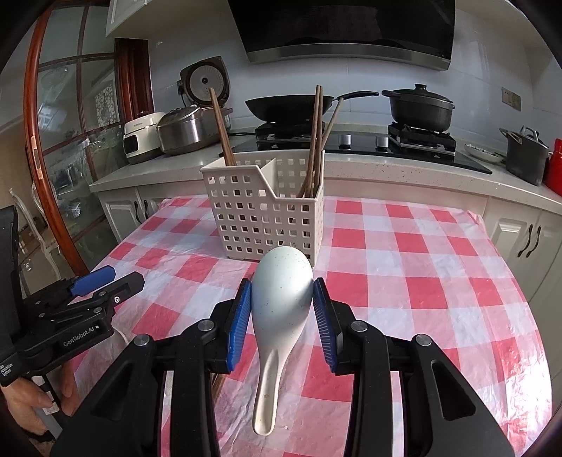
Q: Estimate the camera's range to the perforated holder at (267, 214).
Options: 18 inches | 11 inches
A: 11 inches
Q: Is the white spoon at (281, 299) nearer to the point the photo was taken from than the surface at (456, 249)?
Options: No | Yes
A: Yes
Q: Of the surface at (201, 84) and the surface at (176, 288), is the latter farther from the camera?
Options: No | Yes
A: No
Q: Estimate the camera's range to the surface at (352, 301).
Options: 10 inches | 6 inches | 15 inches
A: 10 inches
